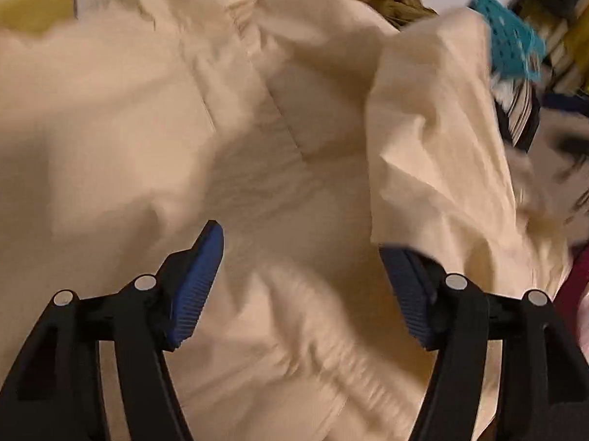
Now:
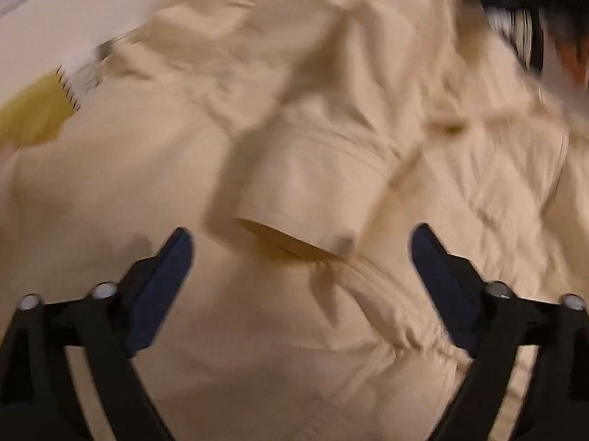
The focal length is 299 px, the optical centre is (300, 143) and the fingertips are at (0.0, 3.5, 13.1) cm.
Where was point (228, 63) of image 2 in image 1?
[229, 33]
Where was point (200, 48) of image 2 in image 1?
[207, 9]
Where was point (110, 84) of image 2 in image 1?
[114, 11]
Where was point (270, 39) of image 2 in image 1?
[276, 26]
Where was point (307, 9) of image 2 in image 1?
[321, 11]
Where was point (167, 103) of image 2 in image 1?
[158, 48]
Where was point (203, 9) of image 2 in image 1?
out of view
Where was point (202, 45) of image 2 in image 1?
[211, 7]
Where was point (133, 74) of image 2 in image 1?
[138, 9]
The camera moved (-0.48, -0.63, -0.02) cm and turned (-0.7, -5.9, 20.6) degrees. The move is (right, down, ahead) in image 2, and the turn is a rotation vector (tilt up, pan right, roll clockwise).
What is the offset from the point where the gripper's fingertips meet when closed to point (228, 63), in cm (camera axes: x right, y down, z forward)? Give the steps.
In image 1: (229, 33)
Lens distortion: small
Without the rotation = (229, 33) rotated by (0.7, 5.9, -20.6) degrees = (226, 58)
Parallax in y = 58 - 63 = -5 px, too small to triangulate
Depth by eye ~ 25.4 cm
Right of the camera ~ -6.4 cm
Down from the camera ~ -7.1 cm
From the fingertips = (right, down, depth) - fingertips = (-6.4, -7.1, 25.4) - (0.0, 3.5, 13.1) = (-6.4, -10.6, 12.3) cm
Between the fingers? no
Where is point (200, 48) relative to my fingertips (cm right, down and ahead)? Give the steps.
In image 1: (207, 9)
Lens distortion: too large to triangulate
Depth by eye ~ 24.9 cm
Right of the camera ~ -9.0 cm
Down from the camera ~ -8.6 cm
From the fingertips = (right, down, depth) - fingertips = (-9.0, -8.6, 24.9) - (0.0, 3.5, 13.1) = (-9.0, -12.1, 11.8) cm
Between the fingers? no
